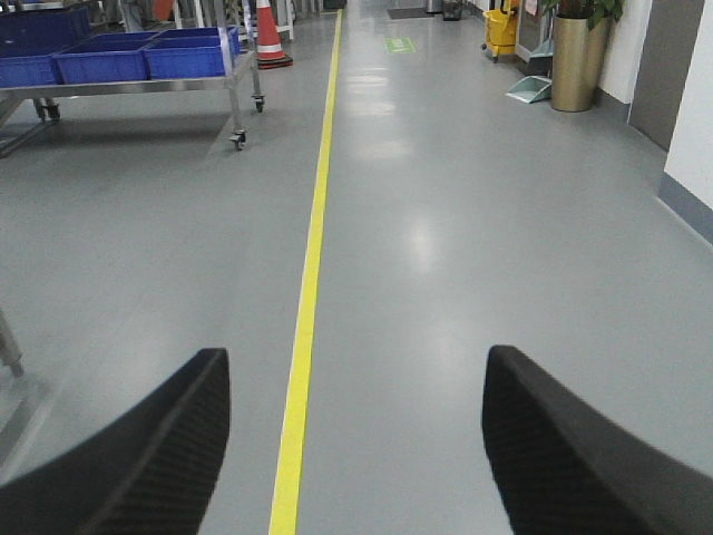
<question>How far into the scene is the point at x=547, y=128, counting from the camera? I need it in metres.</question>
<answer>It's about 3.135 m away.</answer>
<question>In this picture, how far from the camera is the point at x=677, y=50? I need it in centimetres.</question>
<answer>258.4 cm or so.</answer>
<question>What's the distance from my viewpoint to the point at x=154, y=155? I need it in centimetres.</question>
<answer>Roughly 310.8 cm from the viewpoint.</answer>
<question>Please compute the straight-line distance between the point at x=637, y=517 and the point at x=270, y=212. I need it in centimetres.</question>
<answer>239.1 cm or so.</answer>
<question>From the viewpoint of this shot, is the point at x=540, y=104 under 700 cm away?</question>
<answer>yep</answer>
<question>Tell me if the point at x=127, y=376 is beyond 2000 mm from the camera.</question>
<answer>nope</answer>
